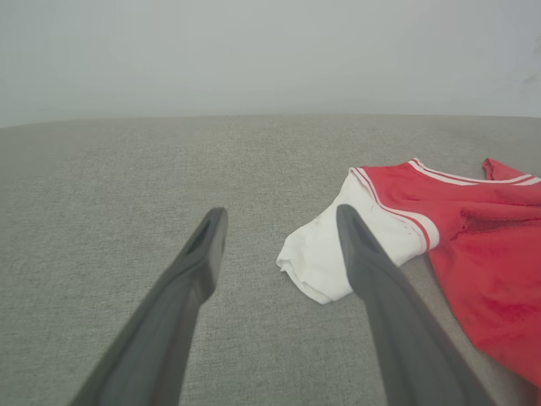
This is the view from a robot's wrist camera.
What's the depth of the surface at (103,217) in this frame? 262 mm
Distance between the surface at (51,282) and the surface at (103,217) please 66 mm
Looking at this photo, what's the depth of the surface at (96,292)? 214 mm
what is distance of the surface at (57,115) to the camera 569 mm
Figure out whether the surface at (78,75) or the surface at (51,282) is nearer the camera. the surface at (51,282)
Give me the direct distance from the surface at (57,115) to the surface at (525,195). 766 mm
